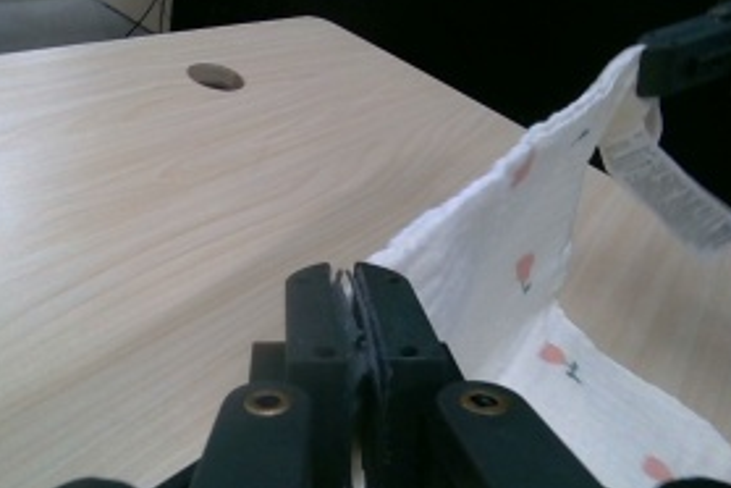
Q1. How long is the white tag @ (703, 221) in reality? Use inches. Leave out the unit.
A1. 3.2

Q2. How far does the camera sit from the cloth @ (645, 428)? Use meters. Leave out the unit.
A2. 0.302

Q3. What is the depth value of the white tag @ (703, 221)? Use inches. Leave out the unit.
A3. 11.1

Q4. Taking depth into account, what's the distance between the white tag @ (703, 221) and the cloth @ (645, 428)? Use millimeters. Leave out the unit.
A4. 112

